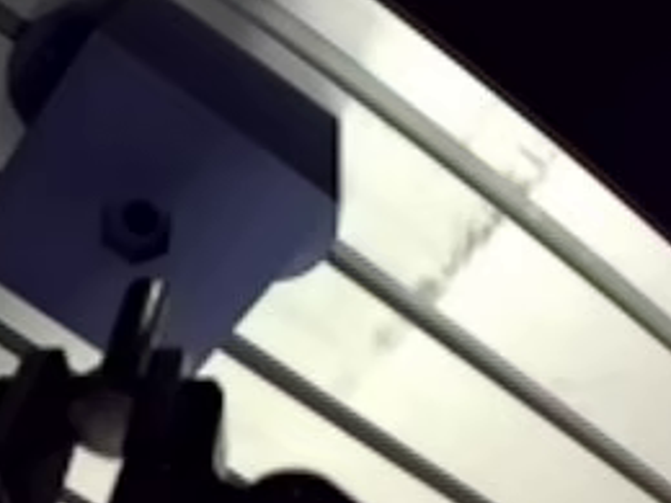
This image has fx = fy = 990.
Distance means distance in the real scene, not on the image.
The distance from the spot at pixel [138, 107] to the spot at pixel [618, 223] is 0.169 m.
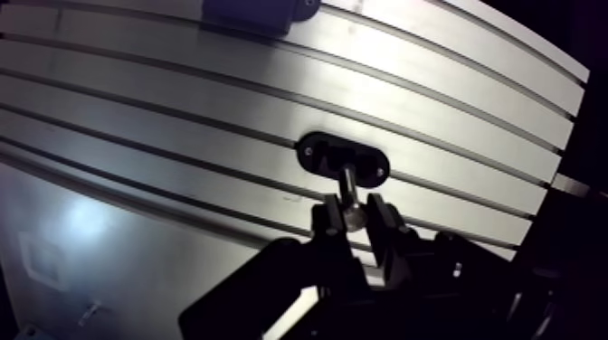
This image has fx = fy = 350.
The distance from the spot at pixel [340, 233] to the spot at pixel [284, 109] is 0.243 m.
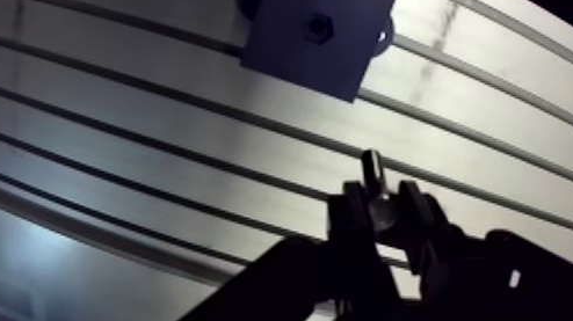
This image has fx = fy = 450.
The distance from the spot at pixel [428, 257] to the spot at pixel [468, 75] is 0.244 m.
